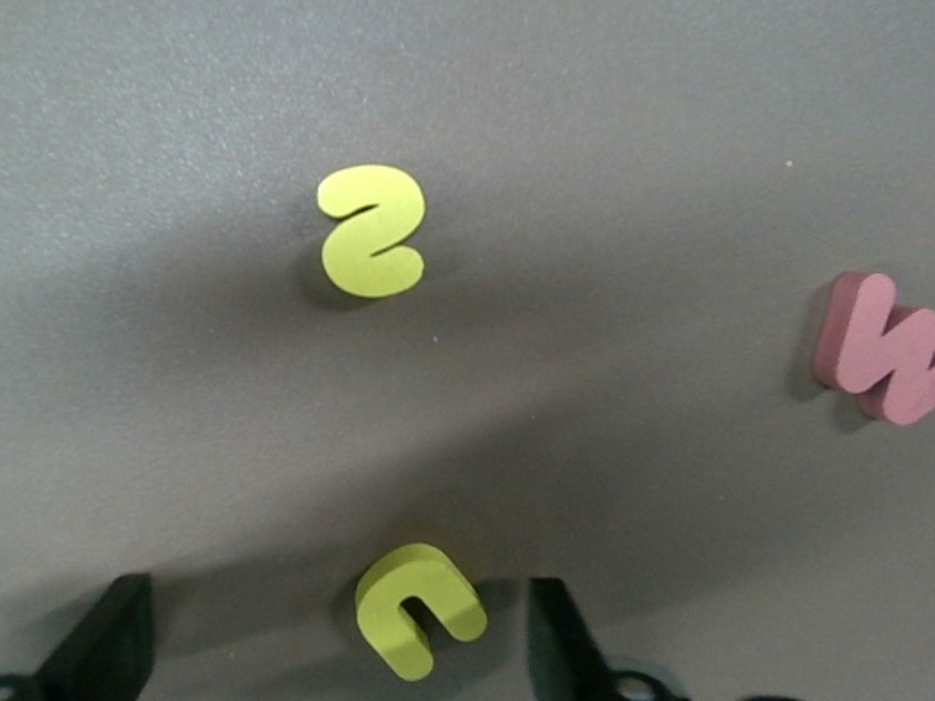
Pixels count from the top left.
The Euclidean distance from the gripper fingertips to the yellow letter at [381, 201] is 9 cm.
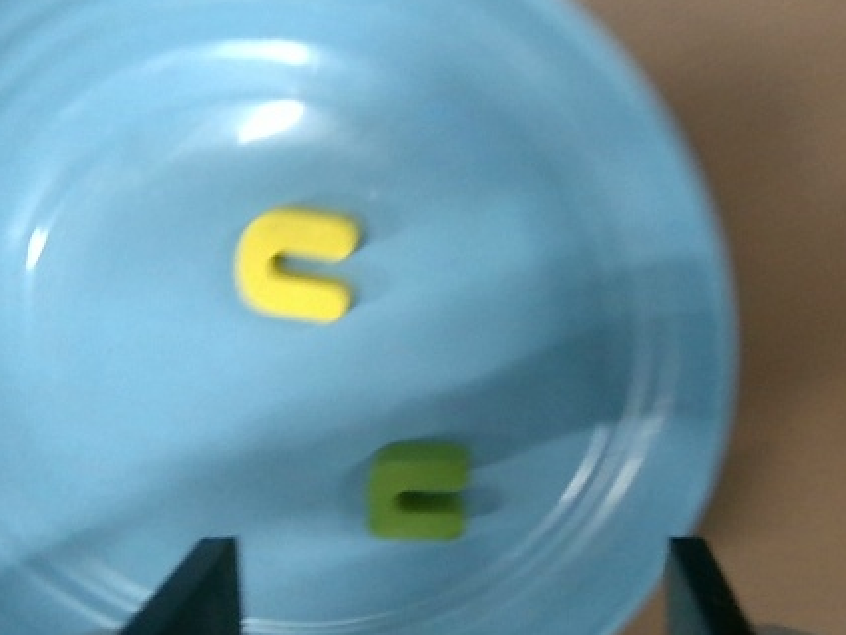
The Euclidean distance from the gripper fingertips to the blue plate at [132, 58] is 12 cm.
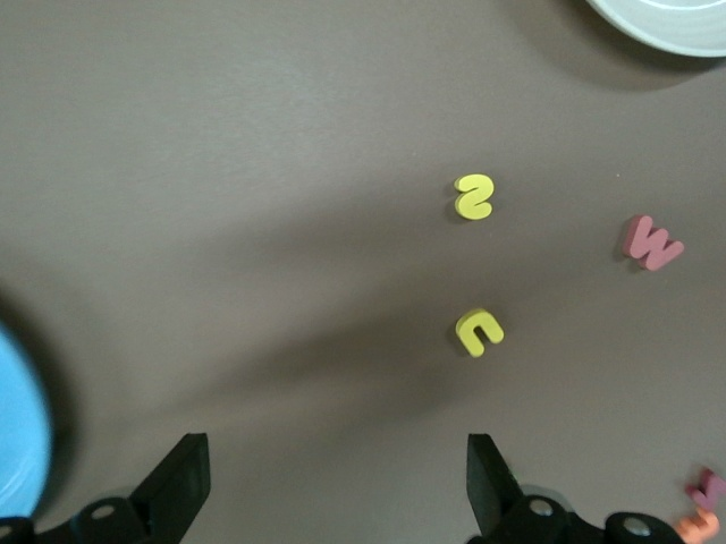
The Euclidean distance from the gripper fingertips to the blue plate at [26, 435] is 19 cm.
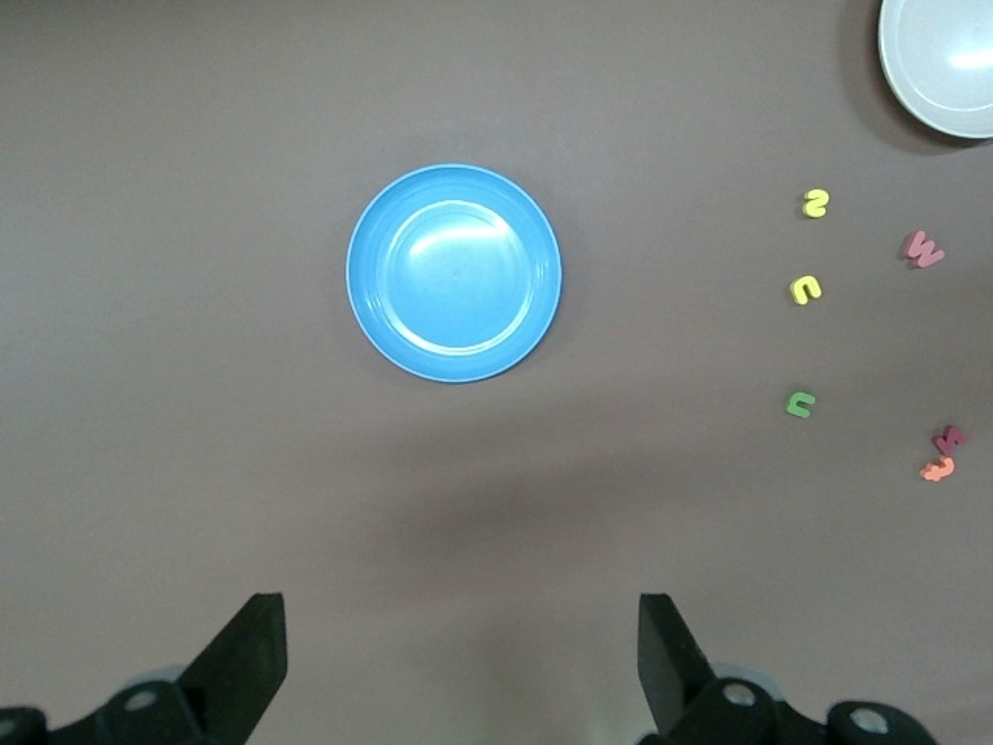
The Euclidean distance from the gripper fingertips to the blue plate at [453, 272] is 44 cm.
